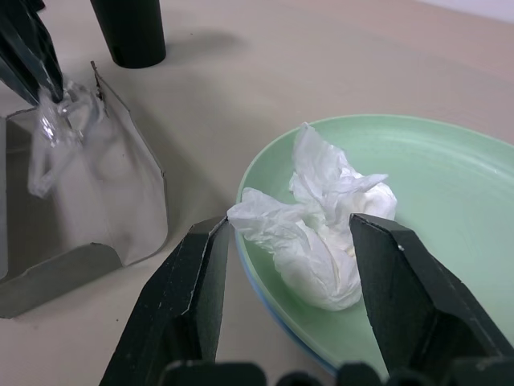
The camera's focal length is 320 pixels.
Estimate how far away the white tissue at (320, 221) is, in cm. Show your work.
Actual size ≈ 5.2 cm
Opposite edges: (277, 270), (362, 176)
Apparent size = √((362 - 277)² + (270 - 176)²) = 127 px
Distance from the camera = focal length · actual size / apparent size = 320 · 5.2 / 127 = 13.1 cm
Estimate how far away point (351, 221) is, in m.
0.11
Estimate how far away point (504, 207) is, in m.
0.20
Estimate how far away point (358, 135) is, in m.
0.22
